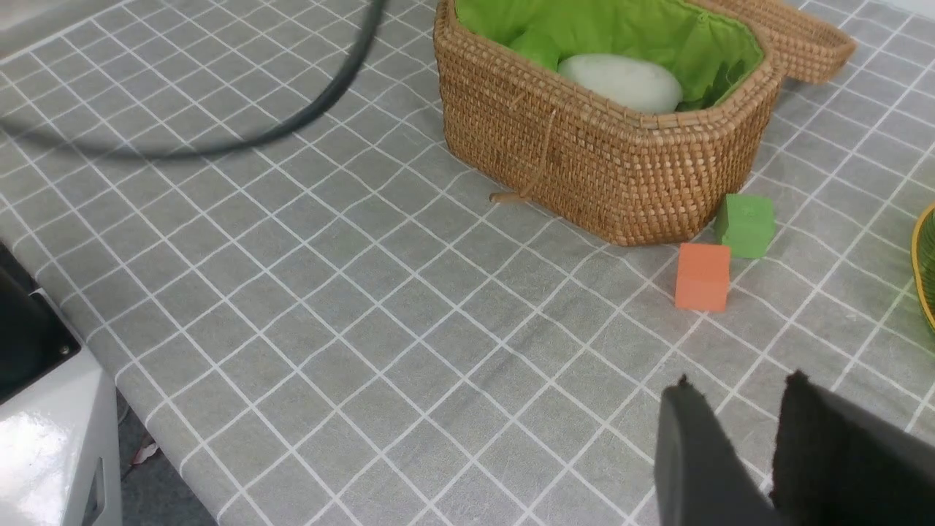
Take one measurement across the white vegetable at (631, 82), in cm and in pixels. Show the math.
Real span: about 10.6 cm
Edges: (564, 60), (681, 99)
Span in pixels = sqrt((681 - 564)^2 + (99 - 60)^2) = 123 px
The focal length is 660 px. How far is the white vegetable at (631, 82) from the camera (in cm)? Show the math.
Distance from the camera = focal length * real span / span in pixels = 660 * 10.6 / 123 = 56.9 cm
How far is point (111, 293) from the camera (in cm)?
54.6
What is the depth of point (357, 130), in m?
0.653
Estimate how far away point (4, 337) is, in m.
0.466
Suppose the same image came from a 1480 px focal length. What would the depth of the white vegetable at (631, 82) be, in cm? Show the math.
Distance from the camera = focal length * real span / span in pixels = 1480 * 10.6 / 123 = 127.5 cm
